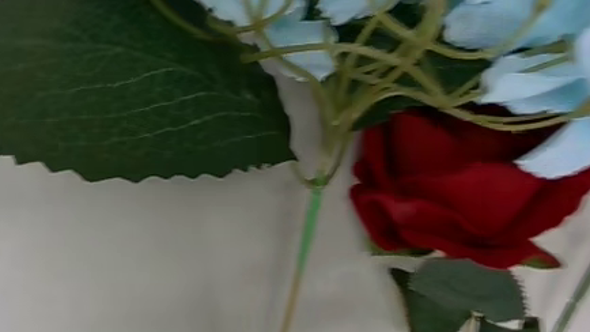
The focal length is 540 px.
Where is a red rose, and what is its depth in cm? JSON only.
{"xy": [415, 176], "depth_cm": 18.0}
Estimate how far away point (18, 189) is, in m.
0.174
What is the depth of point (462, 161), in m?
0.181
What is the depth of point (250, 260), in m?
0.217
